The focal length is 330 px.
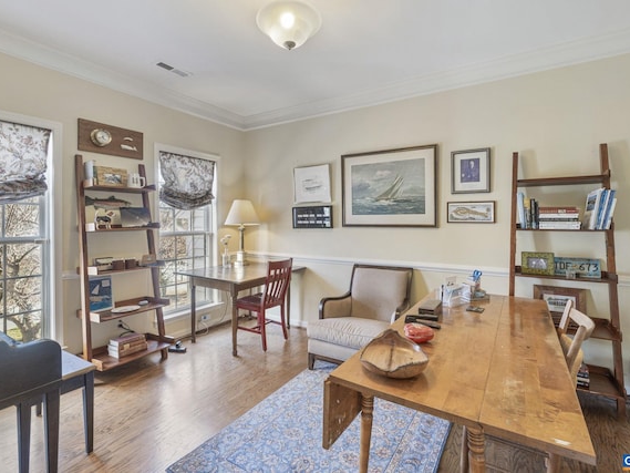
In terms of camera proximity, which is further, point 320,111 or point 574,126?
point 320,111

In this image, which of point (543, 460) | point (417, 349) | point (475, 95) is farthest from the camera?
point (475, 95)

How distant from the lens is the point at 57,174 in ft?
8.76

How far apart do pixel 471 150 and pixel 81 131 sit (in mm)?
3478

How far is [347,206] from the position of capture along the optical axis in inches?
147

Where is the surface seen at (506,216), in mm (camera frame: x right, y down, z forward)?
(1665, -174, 2910)

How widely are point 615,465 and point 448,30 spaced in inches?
114

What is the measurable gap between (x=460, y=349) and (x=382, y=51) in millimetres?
2355

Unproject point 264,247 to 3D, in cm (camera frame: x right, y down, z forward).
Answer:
(-69, 15, 441)

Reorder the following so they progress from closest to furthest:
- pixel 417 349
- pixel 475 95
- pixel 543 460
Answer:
pixel 417 349, pixel 543 460, pixel 475 95

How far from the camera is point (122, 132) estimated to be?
3.12m

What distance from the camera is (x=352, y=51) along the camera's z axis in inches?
106

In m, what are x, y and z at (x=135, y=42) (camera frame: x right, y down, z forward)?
(-1.39, -1.50, 2.52)

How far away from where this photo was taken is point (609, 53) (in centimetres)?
255

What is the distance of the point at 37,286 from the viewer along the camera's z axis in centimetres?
266

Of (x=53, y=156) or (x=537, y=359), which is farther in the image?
(x=53, y=156)

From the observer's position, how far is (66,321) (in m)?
2.78

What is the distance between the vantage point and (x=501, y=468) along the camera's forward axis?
179 centimetres

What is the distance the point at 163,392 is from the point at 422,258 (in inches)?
102

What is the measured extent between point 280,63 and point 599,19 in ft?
7.67

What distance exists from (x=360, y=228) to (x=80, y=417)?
2886mm

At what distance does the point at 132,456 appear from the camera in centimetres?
184

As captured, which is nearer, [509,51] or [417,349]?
[417,349]
